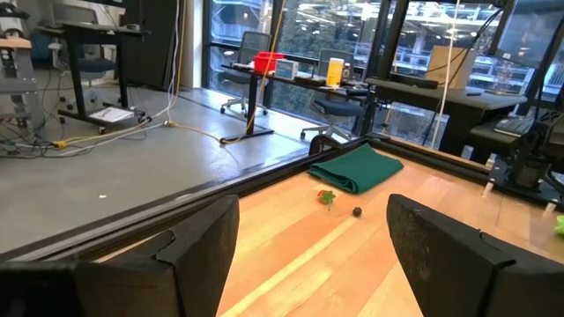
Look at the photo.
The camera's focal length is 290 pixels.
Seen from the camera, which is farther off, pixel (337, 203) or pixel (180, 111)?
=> Pixel (180, 111).
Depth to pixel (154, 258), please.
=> 0.2 feet.
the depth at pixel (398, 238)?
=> 0.3 feet.
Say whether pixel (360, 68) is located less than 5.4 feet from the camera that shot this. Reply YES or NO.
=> NO.
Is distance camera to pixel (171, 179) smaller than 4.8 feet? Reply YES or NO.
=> NO.
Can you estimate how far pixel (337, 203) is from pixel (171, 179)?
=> 6.2 feet.
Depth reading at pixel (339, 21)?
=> 11.1 feet.
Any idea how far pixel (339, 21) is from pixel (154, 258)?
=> 12.4 feet.
